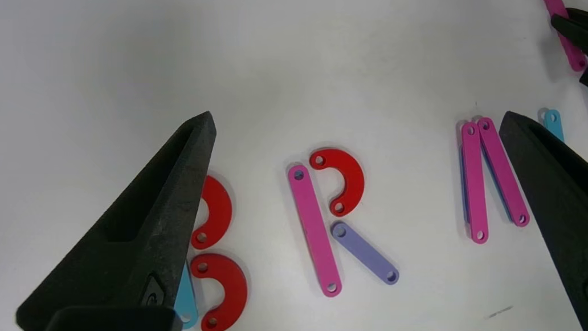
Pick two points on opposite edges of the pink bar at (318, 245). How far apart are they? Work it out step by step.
Actual span ~ 13.3 cm
Opposite edges: (295, 165), (334, 296)
Apparent span = sqrt((334 - 295)**2 + (296 - 165)**2) = 137 px
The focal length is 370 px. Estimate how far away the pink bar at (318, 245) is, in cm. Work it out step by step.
Depth = focal length * actual span / apparent span = 370 * 13.3 / 137 = 35.9 cm
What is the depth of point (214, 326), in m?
0.333
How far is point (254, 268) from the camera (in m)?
0.348
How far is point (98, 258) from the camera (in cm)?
7.3
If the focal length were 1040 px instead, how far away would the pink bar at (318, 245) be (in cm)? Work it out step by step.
Depth = focal length * actual span / apparent span = 1040 * 13.3 / 137 = 101.0 cm
